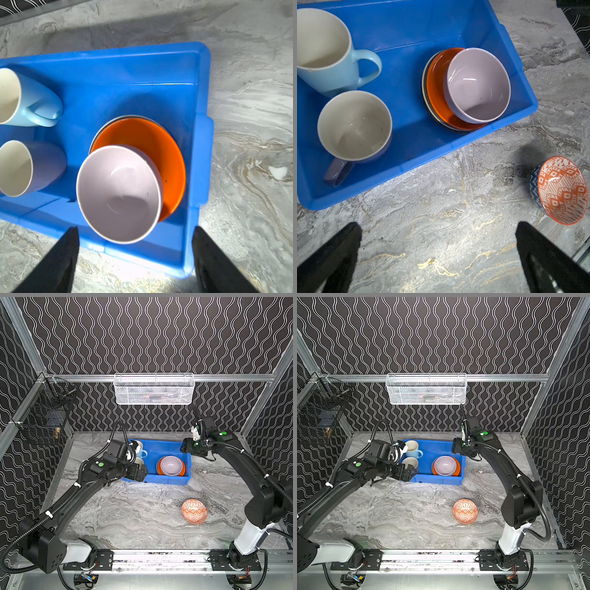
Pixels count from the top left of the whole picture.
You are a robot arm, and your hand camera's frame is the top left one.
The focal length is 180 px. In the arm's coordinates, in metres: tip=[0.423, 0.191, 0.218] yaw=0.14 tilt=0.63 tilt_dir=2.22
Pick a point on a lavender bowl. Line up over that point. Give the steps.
Lavender bowl: at (120, 194)
Where the gripper would land: (171, 183)
Offset right in the image ~ -0.077 m
Offset up in the image ~ -0.019 m
Image right, in the arm's axes = (cos(yaw), sin(yaw)) = (cos(0.14), sin(0.14)) = (0.990, 0.140)
Image up, in the arm's axes = (-sin(yaw), cos(yaw)) = (-0.140, 0.990)
Move = offset right * image right + offset up * image up = -0.077 * (0.990, 0.140) + (-0.019) * (-0.140, 0.990) = (-0.074, -0.030) m
Goal = tip + move = (0.423, 0.191) + (-0.074, -0.030) = (0.349, 0.161) m
Distance to move = sqrt((-0.074)**2 + (-0.030)**2) = 0.080 m
Lined up before moving (within 0.02 m)? 0.080 >= 0.02, so no
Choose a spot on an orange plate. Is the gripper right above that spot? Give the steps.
Orange plate: at (166, 153)
Where the gripper would land: (171, 183)
Offset right in the image ~ -0.006 m
Offset up in the image ~ 0.040 m
Image right, in the arm's axes = (cos(yaw), sin(yaw)) = (cos(0.14), sin(0.14)) = (0.990, 0.140)
Image up, in the arm's axes = (-sin(yaw), cos(yaw)) = (-0.140, 0.990)
Move = offset right * image right + offset up * image up = -0.006 * (0.990, 0.140) + 0.040 * (-0.140, 0.990) = (-0.012, 0.039) m
Goal = tip + move = (0.423, 0.191) + (-0.012, 0.039) = (0.411, 0.230) m
Distance to move = sqrt((-0.012)**2 + 0.039**2) = 0.041 m
Lined up (within 0.02 m)? 0.041 >= 0.02, so no
